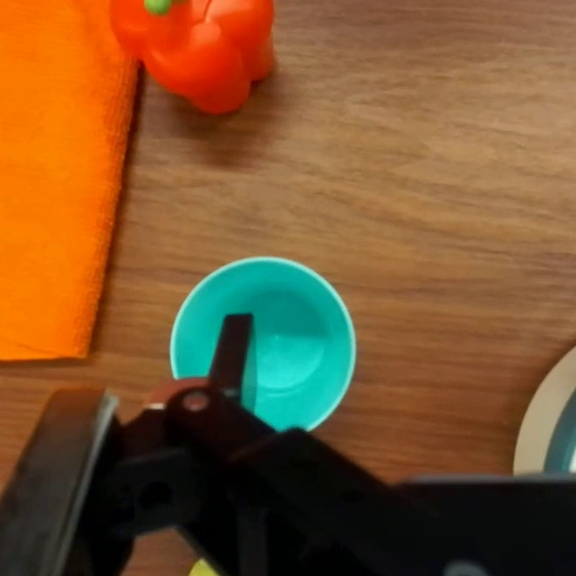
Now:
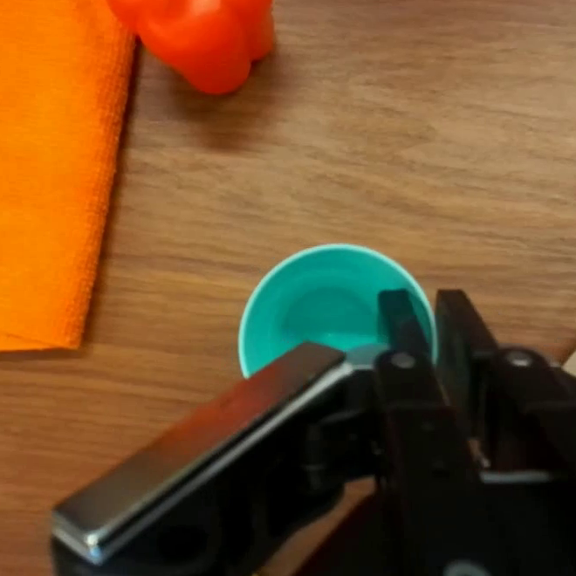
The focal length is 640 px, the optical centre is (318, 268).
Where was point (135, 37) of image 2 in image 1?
[140, 62]
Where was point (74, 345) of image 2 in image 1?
[82, 354]
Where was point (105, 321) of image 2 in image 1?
[111, 331]
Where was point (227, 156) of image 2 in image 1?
[228, 173]
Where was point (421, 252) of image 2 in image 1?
[412, 266]
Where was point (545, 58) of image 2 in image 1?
[534, 78]
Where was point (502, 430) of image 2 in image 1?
on the gripper
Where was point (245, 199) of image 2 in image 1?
[245, 214]
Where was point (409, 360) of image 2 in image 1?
on the gripper
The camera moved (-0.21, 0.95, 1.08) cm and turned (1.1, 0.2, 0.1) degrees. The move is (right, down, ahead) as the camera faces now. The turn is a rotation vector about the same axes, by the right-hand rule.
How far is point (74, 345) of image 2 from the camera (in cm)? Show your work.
Match in image 1: (82, 354)
Lens distortion: small
With the camera's turn undone = (82, 354) rotated by (-1.1, -0.2, -0.1) degrees = (79, 367)
Parallax in y = 367 - 345 = 22 px
Pixels from centre = 367 - 268 = 99 px
Depth = (focal length × move down - pixels from centre × move ahead) / parallax = (640 × 0.95 - 99 × 1.08) / 22 = (608 - 106.92) / 22 = 501.08 / 22 = 22.8 cm
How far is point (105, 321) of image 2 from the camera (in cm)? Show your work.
Match in image 1: (111, 331)
Lens distortion: small
With the camera's turn undone = (111, 331) rotated by (-1.1, -0.2, -0.1) degrees = (108, 344)
Parallax in y = 344 - 321 = 23 px
Pixels from centre = 344 - 268 = 76 px
Depth = (focal length × move down - pixels from centre × move ahead) / parallax = (640 × 0.95 - 76 × 1.08) / 23 = (608 - 82.08) / 23 = 525.92 / 23 = 22.9 cm
